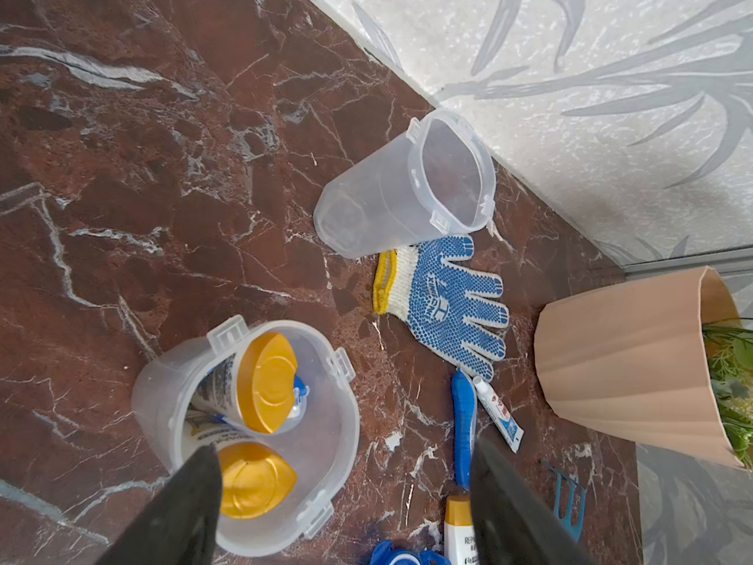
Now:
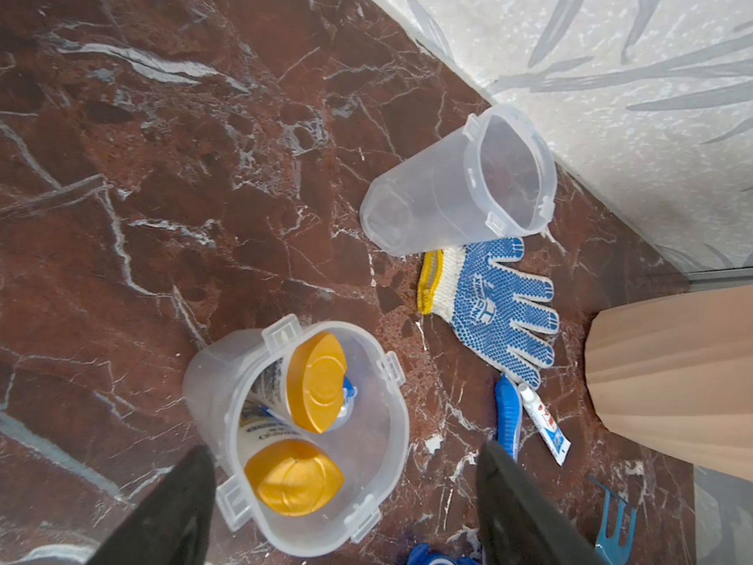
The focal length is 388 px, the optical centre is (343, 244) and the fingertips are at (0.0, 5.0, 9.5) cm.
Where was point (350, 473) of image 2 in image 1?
[303, 471]
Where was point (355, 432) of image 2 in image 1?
[308, 431]
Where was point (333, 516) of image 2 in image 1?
[286, 515]
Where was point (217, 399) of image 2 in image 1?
[165, 408]
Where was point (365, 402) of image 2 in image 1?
[317, 401]
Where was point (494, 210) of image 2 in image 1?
[438, 209]
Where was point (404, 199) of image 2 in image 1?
[356, 202]
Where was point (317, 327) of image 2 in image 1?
[264, 327]
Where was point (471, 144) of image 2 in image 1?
[414, 146]
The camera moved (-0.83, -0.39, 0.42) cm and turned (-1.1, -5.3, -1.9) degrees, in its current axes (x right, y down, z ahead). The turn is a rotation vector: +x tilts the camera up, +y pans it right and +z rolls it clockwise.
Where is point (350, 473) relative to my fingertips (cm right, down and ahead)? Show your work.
In image 1: (303, 471)
Lens distortion: small
Corrected for the turn = (303, 471) rotated by (1.1, 5.3, 1.9) degrees = (332, 459)
Parallax in x = 332 − 350 = -18 px
Pixels from centre = 332 − 343 = -11 px
Depth = (focal length × move right − pixels from centre × move ahead) ÷ parallax = (388 × (-0.83) − (-11) × 0.42) ÷ (-18) = (-322.04 − (-4.62)) ÷ (-18) = -317.42 ÷ (-18) = 17.6 cm
Right of the camera ≈ 0.3 cm
Down from the camera ≈ 9.7 cm
From the fingertips = (right, down, depth) − fingertips = (0.3, 9.7, 17.6) − (0.0, 5.0, 9.5) = (0.3, 4.7, 8.1) cm
Between the fingers? no
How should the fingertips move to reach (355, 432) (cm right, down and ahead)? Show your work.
In image 1: (308, 431)
Lens distortion: small
Corrected for the turn = (308, 431) rotated by (1.1, 5.3, 1.9) degrees = (338, 420)
Parallax in x = 338 − 355 = -17 px
Pixels from centre = 338 − 343 = -5 px
Depth = (focal length × move right − pixels from centre × move ahead) ÷ parallax = (388 × (-0.83) − (-5) × 0.42) ÷ (-17) = (-322.04 − (-2.1)) ÷ (-17) = -319.94 ÷ (-17) = 18.8 cm
Right of the camera ≈ 0.6 cm
Down from the camera ≈ 8.5 cm
From the fingertips = (right, down, depth) − fingertips = (0.6, 8.5, 18.8) − (0.0, 5.0, 9.5) = (0.6, 3.5, 9.3) cm
Between the fingers? no
